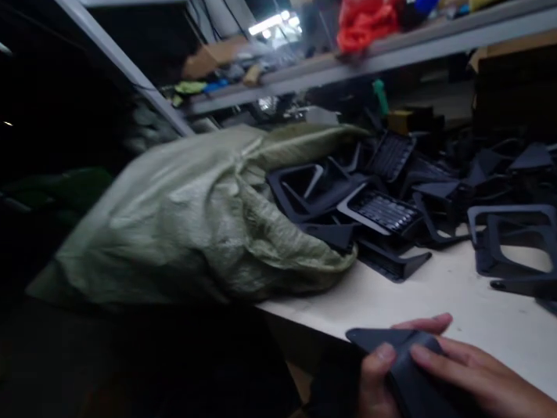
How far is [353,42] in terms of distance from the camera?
15.36 inches

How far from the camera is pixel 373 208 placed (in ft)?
1.598

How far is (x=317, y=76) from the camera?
476mm

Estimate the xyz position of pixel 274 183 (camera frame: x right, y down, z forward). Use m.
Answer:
(-0.005, -0.063, 0.485)

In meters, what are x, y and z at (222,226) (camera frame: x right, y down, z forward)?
(-0.094, 0.042, 0.471)

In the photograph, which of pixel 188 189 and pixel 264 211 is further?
pixel 188 189

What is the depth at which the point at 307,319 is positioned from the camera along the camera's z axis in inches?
17.75

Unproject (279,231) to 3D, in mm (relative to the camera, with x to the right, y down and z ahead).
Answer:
(4, 49, 404)

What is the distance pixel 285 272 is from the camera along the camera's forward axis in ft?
1.608

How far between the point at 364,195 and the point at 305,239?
0.207 m

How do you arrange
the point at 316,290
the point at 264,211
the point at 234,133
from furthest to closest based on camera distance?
the point at 234,133
the point at 316,290
the point at 264,211

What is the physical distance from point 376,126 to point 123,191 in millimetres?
922

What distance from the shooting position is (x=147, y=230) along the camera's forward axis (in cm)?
47.3

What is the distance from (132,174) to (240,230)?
0.986ft

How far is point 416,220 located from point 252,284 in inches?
13.71

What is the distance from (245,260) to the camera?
49.4cm

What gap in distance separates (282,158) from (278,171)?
0.109 ft

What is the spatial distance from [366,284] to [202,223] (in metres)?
0.336

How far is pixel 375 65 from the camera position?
0.402m

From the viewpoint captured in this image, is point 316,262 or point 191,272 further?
point 191,272

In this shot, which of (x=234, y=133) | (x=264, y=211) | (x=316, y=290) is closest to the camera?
(x=264, y=211)

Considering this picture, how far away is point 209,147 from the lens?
0.684 meters
